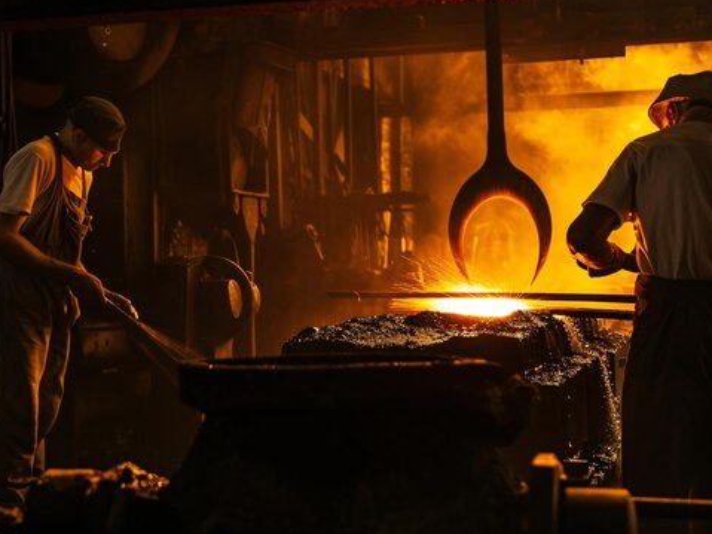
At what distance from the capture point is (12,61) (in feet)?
24.6

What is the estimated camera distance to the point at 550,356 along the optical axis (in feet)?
16.6

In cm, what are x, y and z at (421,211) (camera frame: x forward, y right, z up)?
(1611, 99, 83)

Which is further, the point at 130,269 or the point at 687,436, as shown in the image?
the point at 130,269

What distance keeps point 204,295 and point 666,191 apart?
473 centimetres

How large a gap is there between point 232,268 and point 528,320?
350 centimetres

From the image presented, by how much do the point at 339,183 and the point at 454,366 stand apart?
10.6 meters

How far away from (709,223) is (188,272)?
15.7ft

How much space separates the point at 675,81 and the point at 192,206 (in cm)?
526

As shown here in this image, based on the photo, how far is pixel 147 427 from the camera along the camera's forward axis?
766 cm

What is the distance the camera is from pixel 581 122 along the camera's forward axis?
17.7m

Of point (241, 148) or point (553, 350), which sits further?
point (241, 148)

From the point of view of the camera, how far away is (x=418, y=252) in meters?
15.7

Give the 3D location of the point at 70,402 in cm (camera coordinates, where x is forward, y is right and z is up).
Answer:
(696, -188, -89)

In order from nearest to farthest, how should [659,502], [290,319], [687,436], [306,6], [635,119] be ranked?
[659,502] < [306,6] < [687,436] < [290,319] < [635,119]

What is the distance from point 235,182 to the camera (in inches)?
349

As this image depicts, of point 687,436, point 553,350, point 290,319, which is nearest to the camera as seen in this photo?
point 687,436

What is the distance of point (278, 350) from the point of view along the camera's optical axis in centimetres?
1019

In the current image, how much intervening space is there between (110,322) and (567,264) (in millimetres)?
11381

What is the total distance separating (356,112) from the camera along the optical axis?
13455 mm

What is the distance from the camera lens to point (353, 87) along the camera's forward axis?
13360mm

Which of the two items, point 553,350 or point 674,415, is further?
point 553,350

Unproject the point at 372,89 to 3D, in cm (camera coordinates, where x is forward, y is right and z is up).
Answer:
(1358, 21, 226)
